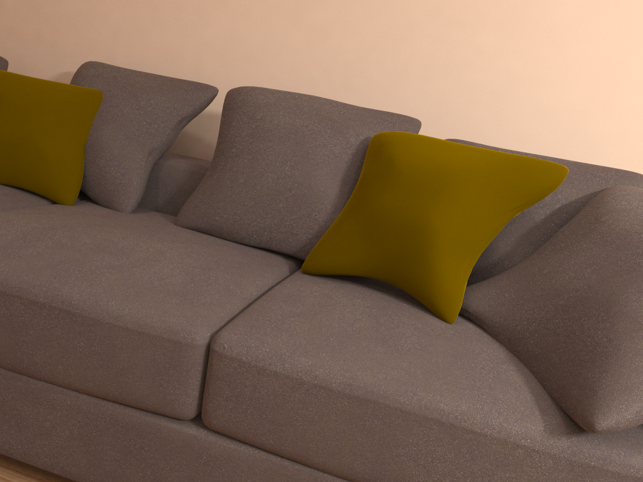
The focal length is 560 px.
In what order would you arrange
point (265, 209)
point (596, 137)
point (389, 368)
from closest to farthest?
point (389, 368) < point (265, 209) < point (596, 137)

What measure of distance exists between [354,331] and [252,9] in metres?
1.79

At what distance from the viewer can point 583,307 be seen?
1.24 meters

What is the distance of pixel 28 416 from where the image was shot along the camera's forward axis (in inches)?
55.3

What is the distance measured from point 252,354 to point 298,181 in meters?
0.80

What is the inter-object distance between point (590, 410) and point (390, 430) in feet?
1.27

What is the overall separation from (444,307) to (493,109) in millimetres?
1211

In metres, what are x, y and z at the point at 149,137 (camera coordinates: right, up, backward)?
(-0.68, 0.41, -2.21)

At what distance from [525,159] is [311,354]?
0.86m

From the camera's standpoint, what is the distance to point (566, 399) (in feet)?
3.72

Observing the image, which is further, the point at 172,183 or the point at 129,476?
the point at 172,183

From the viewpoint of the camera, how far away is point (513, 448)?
110cm

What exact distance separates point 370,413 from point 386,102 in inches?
64.3

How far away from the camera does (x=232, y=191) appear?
76.6 inches

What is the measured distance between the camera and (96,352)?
1305mm

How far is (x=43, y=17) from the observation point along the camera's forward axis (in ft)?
9.21

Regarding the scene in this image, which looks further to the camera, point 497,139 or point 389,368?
point 497,139

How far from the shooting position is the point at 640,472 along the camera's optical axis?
1.05 metres

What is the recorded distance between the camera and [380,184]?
1672 mm

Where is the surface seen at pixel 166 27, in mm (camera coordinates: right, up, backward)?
(-737, 1018, -2651)

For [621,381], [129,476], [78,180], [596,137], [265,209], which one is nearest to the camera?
[621,381]

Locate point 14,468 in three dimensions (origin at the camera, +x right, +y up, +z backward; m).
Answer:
(-0.82, -0.61, -1.49)

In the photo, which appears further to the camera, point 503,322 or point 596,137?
point 596,137
